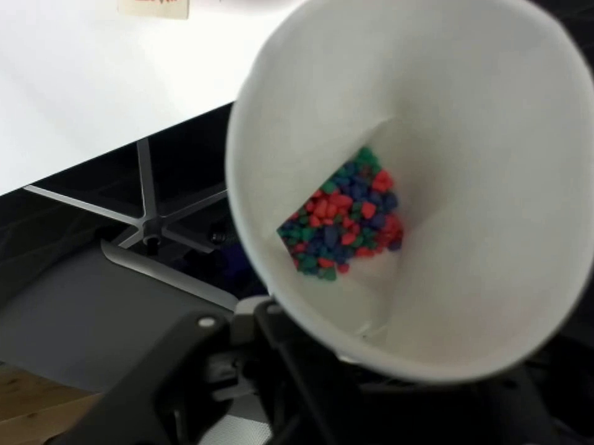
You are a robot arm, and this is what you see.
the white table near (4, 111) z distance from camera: 24 cm
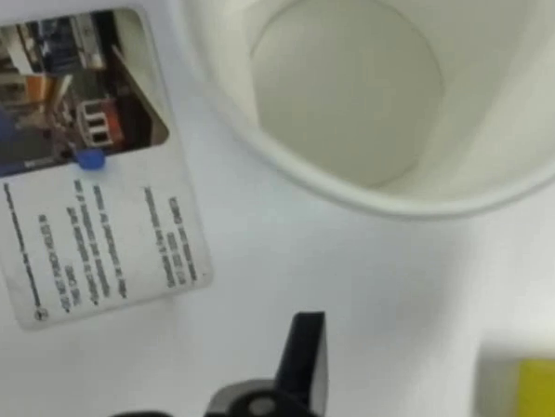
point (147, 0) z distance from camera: 21 cm
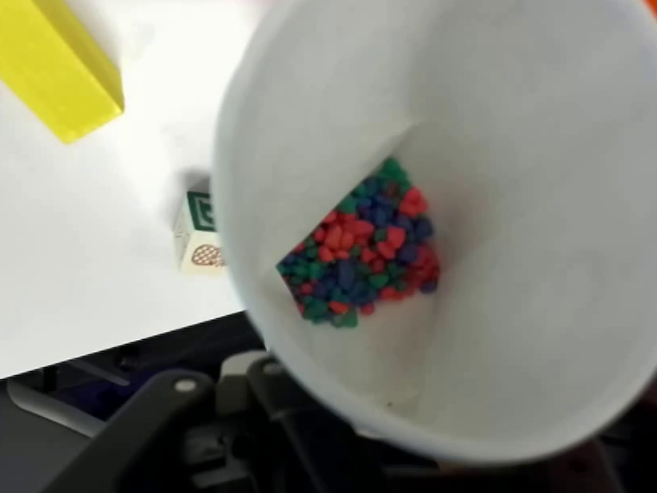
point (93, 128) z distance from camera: 22 cm
